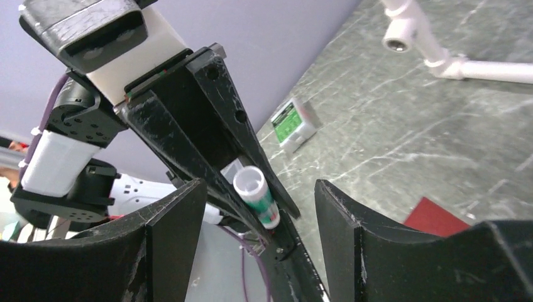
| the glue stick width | 16 millimetres |
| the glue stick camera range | 177 millimetres |
